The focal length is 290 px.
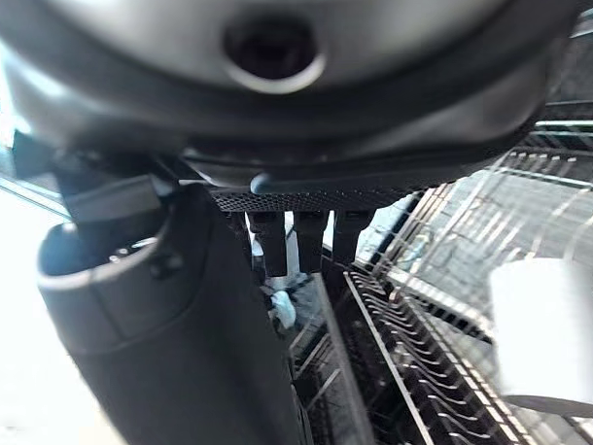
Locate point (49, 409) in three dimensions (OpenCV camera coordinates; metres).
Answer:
(-0.502, 0.380, 0.571)

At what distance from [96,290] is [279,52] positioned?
4.9 cm

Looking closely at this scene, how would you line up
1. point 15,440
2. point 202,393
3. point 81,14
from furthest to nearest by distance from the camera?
point 15,440 > point 202,393 > point 81,14

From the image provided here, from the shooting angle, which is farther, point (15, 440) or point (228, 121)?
point (15, 440)

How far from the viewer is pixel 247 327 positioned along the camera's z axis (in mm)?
69

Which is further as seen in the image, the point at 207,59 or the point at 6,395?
the point at 6,395

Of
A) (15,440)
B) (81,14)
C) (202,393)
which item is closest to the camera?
(81,14)

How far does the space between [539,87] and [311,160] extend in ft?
0.139

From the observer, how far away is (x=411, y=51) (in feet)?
0.150

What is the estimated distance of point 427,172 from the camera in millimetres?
64

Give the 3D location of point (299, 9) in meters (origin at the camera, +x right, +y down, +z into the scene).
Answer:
(0.000, -0.029, 0.041)

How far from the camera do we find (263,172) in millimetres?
63

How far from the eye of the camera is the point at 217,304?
6.2 centimetres

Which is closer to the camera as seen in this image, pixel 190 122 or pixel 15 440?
pixel 190 122

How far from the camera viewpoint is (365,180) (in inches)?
2.59

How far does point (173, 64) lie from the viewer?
0.147 ft

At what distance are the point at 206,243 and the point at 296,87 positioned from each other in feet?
0.117

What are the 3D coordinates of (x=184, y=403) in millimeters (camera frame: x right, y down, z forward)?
(-23, 38, 59)

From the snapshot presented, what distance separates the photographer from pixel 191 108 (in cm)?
4.9

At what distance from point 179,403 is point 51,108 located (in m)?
0.058

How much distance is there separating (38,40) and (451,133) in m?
0.067

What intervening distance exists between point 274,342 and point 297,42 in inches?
2.68

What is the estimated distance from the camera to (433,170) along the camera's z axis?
0.063 metres
